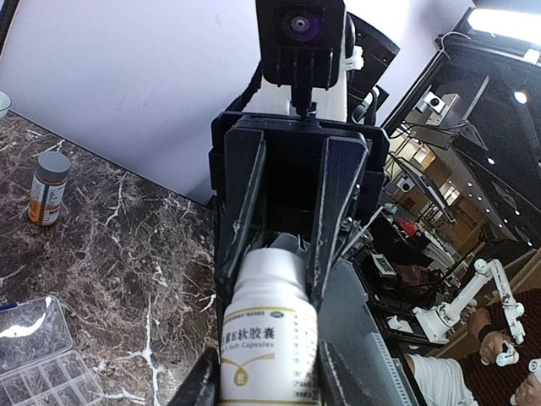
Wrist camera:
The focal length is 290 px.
pixel [146, 91] depth (centimeters):
61
camera-to-pixel [128, 338] distance (centimeters):
33
pixel [31, 137] distance to camera (centimeters):
47
pixel [25, 125] z-depth (centimeters):
48
pixel [73, 274] depth value (centimeters):
34
pixel [302, 126] depth (centimeters):
15
depth of pixel [110, 261] (centimeters):
41
pixel [128, 338] distance from pixel [73, 274] (centimeters):
12
